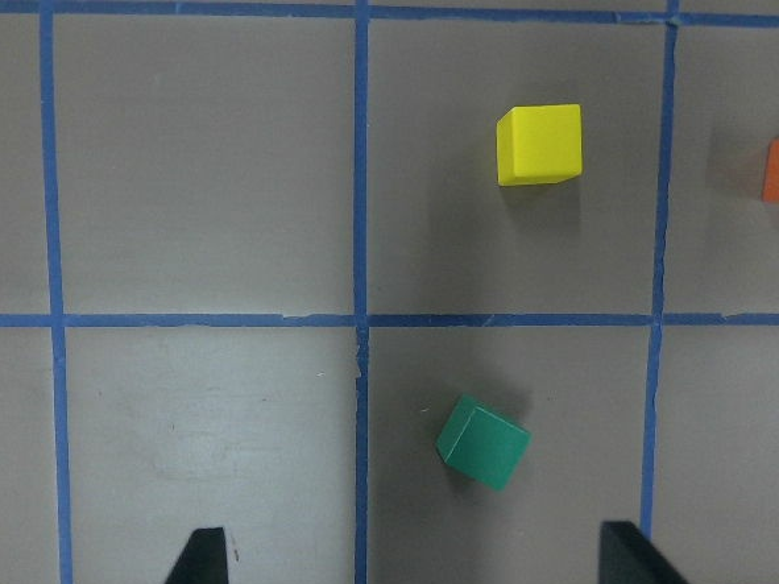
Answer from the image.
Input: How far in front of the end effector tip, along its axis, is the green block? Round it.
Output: About 29 cm.
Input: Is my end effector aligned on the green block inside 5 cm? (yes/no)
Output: no
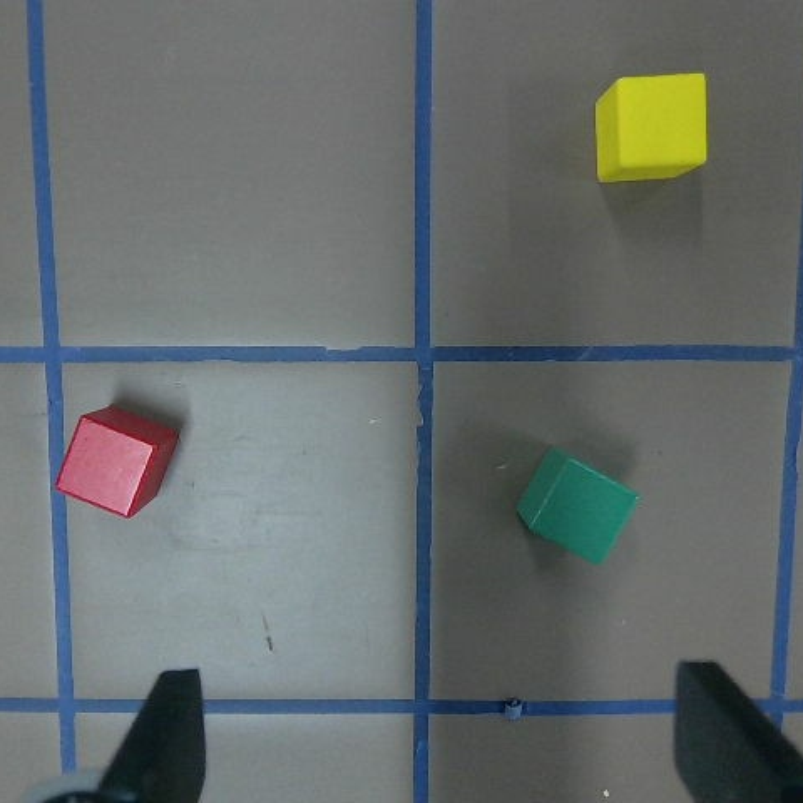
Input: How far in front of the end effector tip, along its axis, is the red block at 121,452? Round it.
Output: About 30 cm.
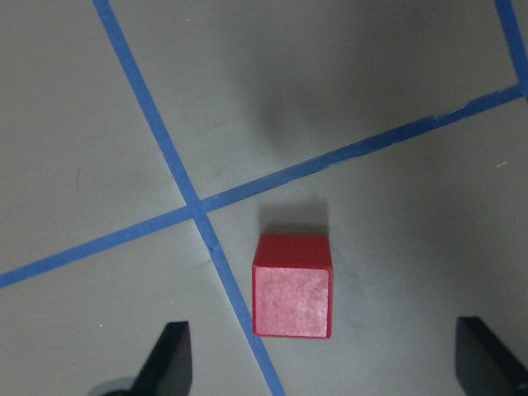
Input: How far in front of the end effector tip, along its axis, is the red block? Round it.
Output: About 10 cm.
